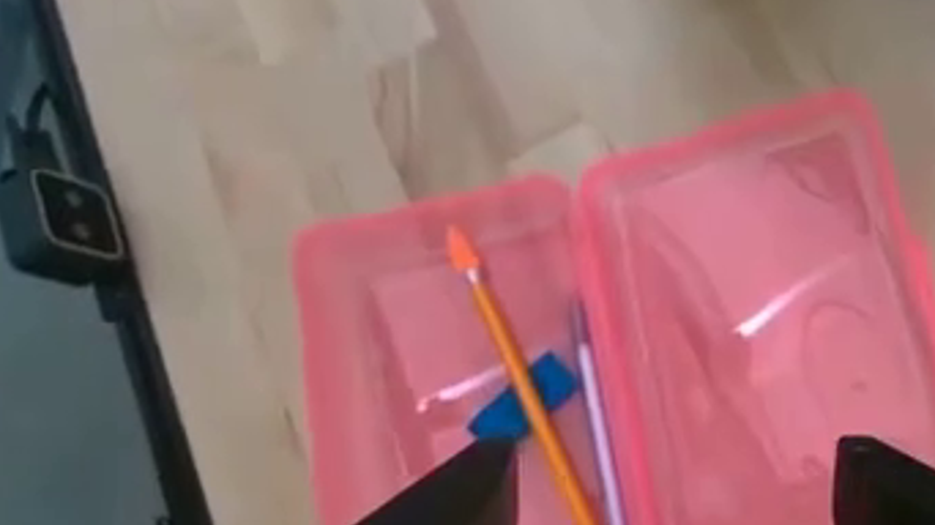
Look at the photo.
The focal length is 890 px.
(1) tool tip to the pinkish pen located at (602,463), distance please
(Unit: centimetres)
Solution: approximately 27.2 cm
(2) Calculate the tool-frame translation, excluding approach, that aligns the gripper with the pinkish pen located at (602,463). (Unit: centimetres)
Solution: left 1.0 cm; down 13.5 cm
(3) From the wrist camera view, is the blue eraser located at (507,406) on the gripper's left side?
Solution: yes
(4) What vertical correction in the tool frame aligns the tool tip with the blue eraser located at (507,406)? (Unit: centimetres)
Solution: down 11.4 cm
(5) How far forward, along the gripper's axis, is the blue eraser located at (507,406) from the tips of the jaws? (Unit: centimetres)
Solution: approximately 24.8 cm
